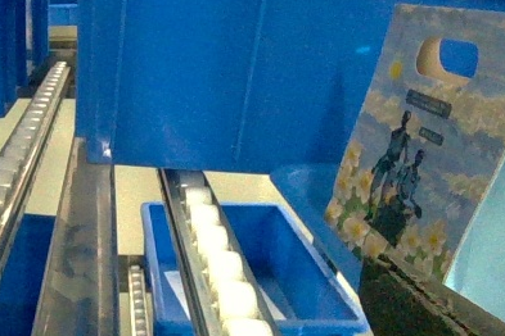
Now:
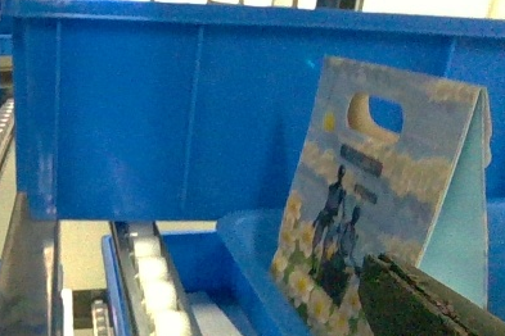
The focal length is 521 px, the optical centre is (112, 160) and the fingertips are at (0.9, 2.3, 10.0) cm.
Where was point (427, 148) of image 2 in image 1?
[502, 85]
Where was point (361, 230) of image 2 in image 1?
[424, 171]
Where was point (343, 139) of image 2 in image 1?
[410, 84]
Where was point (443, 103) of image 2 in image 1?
out of view
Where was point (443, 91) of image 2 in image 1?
out of view
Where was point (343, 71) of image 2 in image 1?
[415, 17]
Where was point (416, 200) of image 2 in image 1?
[487, 137]
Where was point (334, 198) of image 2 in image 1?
[397, 143]
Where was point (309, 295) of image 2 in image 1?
[363, 239]
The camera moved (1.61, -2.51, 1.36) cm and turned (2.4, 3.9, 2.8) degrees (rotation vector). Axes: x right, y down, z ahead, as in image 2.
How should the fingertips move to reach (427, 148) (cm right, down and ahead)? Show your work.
In image 1: (502, 85)
Lens distortion: small
With the camera's turn undone = (502, 85) rotated by (-2.4, -3.9, -2.8) degrees = (444, 93)
Shift in y = 93 − 148 = -55 px
Pixels from centre = 93 − 160 = -67 px
Depth = (focal length × move down − pixels from centre × move ahead) ÷ shift = (521 × (-2.51) − (-67) × 1.36) ÷ (-55) = (-1307.71 − (-91.12)) ÷ (-55) = -1216.59 ÷ (-55) = 22.1 cm
Right of the camera = (x − centre x) × depth ÷ focal length = (427 − 112) × 22.1 ÷ 521 = 13.4 cm
Down from the camera = (y − centre y) × depth ÷ focal length = (148 − 160) × 22.1 ÷ 521 = -0.5 cm
From the fingertips = (right, down, depth) − fingertips = (13.4, -0.5, 22.1) − (0.9, 2.3, 10.0) = (12.5, -2.8, 12.1) cm
Between the fingers? no
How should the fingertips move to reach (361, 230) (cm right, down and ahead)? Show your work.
In image 1: (424, 171)
Lens distortion: small
With the camera's turn undone = (424, 171) rotated by (-2.4, -3.9, -2.8) degrees = (379, 178)
Shift in y = 178 − 230 = -52 px
Pixels from centre = 178 − 160 = 18 px
Depth = (focal length × move down − pixels from centre × move ahead) ÷ shift = (521 × (-2.51) − 18 × 1.36) ÷ (-52) = (-1307.71 − 24.48) ÷ (-52) = -1332.19 ÷ (-52) = 25.6 cm
Right of the camera = (x − centre x) × depth ÷ focal length = (361 − 112) × 25.6 ÷ 521 = 12.2 cm
Down from the camera = (y − centre y) × depth ÷ focal length = (230 − 160) × 25.6 ÷ 521 = 3.4 cm
From the fingertips = (right, down, depth) − fingertips = (12.2, 3.4, 25.6) − (0.9, 2.3, 10.0) = (11.3, 1.1, 15.6) cm
Between the fingers? no
